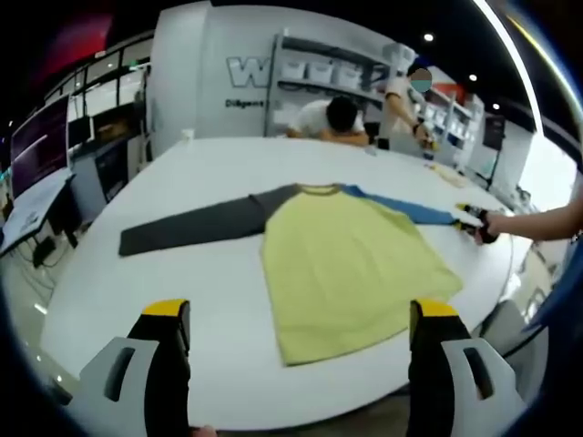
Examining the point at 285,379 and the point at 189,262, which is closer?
the point at 285,379

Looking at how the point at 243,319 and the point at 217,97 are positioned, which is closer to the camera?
the point at 243,319

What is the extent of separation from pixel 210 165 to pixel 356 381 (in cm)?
39.1

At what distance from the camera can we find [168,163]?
1.383ft

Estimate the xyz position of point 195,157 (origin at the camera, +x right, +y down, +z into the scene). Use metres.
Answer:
(-0.239, -0.146, 0.399)

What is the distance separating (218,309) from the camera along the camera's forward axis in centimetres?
13.5

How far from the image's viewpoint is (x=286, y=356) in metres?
0.105

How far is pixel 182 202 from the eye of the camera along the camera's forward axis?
25.9 cm

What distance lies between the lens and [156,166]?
434 millimetres

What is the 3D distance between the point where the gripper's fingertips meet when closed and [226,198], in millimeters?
172

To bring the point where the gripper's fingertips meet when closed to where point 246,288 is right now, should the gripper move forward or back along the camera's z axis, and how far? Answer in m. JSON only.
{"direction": "forward", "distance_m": 0.024}

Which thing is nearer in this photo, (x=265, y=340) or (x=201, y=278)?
(x=265, y=340)

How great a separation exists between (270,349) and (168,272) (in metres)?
0.131

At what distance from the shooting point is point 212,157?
1.227ft

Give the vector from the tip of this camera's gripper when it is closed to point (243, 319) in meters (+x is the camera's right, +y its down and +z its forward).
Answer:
(-0.037, 0.024, 0.004)

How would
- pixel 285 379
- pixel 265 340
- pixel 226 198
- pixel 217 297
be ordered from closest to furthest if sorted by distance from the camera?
pixel 285 379 < pixel 265 340 < pixel 217 297 < pixel 226 198

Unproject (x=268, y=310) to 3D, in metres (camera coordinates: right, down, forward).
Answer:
(-0.021, 0.068, 0.132)

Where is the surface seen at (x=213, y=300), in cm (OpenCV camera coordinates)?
(-6.9, 6.8, 14.1)

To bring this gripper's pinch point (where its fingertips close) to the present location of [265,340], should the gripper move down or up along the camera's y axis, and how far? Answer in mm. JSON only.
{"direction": "down", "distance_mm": 34}

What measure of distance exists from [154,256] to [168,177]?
243 mm

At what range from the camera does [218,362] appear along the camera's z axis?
0.102m

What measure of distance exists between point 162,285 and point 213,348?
90 mm

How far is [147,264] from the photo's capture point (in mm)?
174

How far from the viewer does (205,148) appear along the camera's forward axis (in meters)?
0.438

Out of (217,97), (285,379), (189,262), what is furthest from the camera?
(217,97)

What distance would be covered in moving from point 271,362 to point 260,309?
43 mm

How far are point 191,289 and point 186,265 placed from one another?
0.031 m
